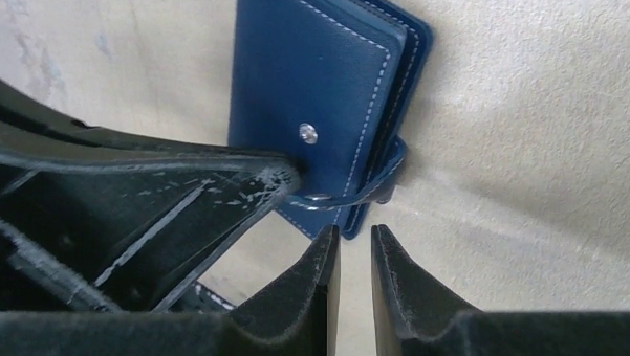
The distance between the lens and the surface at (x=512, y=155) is 0.138 m.
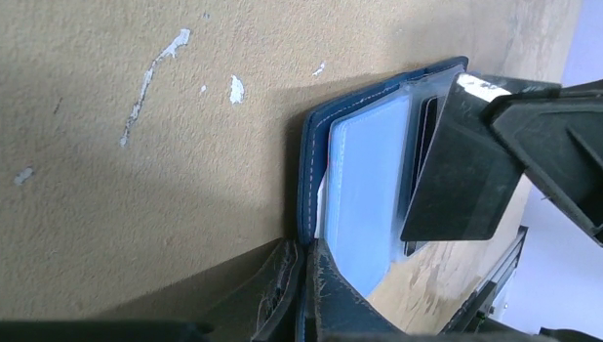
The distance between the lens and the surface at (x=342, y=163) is 0.142 m.
